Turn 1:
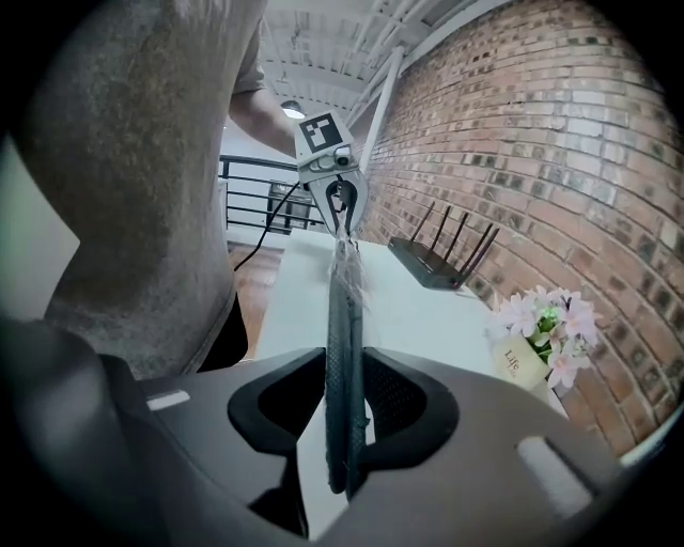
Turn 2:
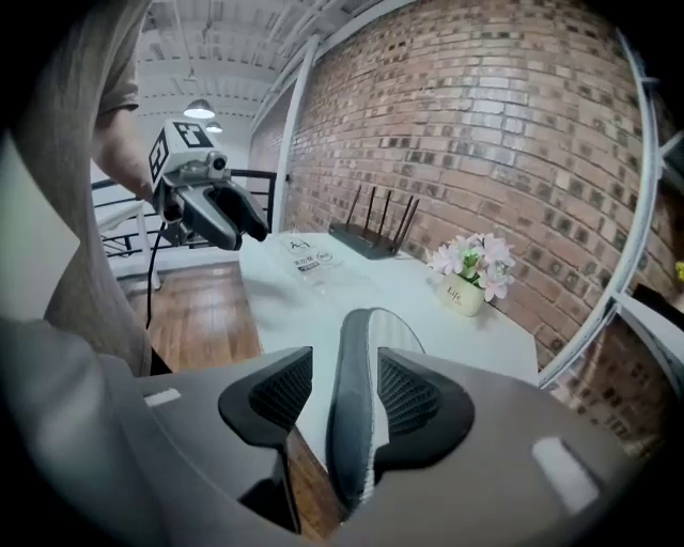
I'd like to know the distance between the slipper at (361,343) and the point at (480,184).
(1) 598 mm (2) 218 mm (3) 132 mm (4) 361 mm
(1)
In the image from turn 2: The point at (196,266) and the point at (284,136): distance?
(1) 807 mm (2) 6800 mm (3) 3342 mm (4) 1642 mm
(4)
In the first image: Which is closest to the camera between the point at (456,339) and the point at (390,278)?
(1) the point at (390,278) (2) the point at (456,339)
(2)
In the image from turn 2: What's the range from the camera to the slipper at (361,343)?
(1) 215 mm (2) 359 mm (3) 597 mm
(1)
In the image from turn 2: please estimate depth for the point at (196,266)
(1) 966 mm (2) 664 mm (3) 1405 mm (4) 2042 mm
(3)
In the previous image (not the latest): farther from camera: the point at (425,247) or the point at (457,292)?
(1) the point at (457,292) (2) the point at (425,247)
(2)
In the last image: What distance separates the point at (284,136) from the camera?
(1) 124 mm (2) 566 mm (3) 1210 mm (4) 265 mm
(3)
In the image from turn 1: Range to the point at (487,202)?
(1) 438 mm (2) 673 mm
(1)
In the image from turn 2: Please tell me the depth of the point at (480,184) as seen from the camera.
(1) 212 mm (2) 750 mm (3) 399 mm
(3)
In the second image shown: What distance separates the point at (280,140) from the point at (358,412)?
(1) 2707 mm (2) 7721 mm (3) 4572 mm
(1)
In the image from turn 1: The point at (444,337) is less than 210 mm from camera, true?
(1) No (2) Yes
(1)
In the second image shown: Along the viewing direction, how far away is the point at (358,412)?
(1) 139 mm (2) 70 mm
(1)
